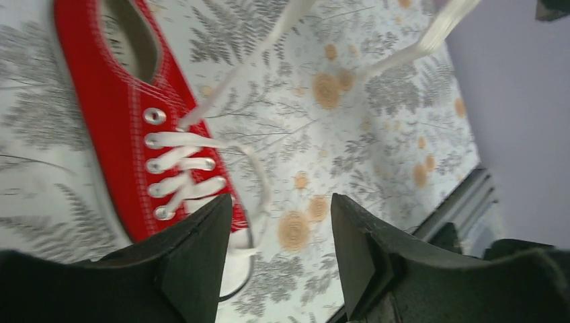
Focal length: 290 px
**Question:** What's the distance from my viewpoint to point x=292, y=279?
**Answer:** 296 millimeters or so.

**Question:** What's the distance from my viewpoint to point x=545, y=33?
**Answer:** 477 millimeters or so.

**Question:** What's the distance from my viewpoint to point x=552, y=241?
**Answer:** 577 millimeters or so.

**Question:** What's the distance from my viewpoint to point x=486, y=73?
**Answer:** 553 millimeters or so.

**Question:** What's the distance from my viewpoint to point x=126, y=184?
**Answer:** 180 millimeters or so.

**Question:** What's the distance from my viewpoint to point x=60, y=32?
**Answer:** 178 millimeters or so.

